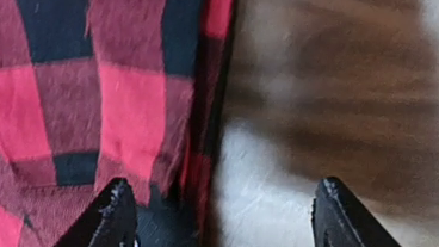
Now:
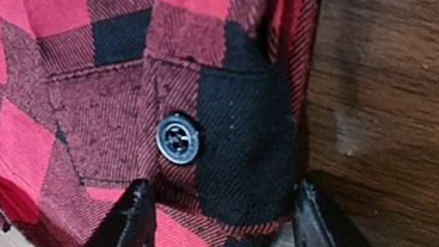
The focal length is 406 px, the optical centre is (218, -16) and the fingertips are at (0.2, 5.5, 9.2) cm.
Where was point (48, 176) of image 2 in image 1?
out of view
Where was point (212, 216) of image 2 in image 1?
out of view
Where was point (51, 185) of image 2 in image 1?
out of view
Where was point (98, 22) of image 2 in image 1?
[57, 154]
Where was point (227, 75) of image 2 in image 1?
[152, 211]
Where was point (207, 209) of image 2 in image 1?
out of view
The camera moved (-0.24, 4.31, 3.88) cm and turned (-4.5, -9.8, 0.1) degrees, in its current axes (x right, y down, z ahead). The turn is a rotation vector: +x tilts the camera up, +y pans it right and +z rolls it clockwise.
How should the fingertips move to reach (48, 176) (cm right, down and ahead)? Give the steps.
Same point in image 1: out of view, so can't triangulate
Depth by eye: about 13.9 cm
Right of the camera: about -6.8 cm
Down from the camera: about 7.6 cm
Offset = (right, down, depth) - fingertips = (-6.8, 7.6, 13.9) - (0.2, 5.5, 9.2) = (-7.0, 2.1, 4.7) cm
Between the fingers? no
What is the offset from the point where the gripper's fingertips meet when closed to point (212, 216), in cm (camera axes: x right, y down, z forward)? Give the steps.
Same point in image 1: out of view, so can't triangulate
Depth by eye: about 8.9 cm
Right of the camera: about -0.1 cm
Down from the camera: about 5.7 cm
Offset = (right, down, depth) - fingertips = (-0.1, 5.7, 8.9) - (0.2, 5.5, 9.2) = (-0.3, 0.2, -0.3) cm
Between the fingers? yes
